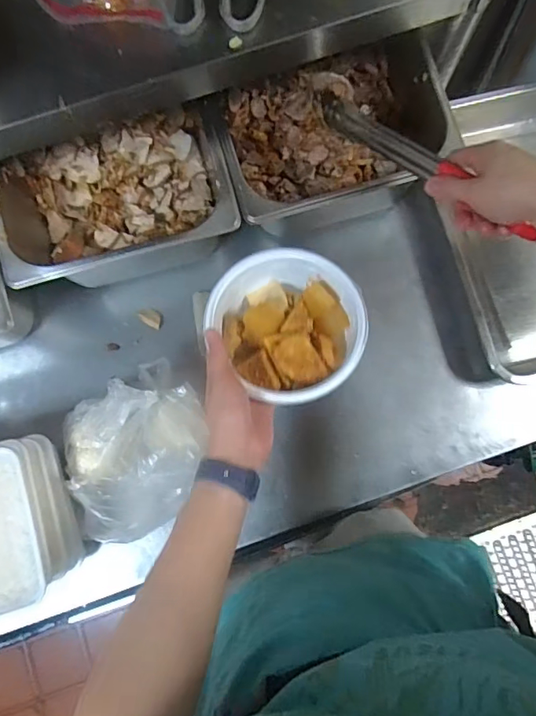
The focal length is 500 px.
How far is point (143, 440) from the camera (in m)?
0.532
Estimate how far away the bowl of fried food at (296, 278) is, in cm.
54.4
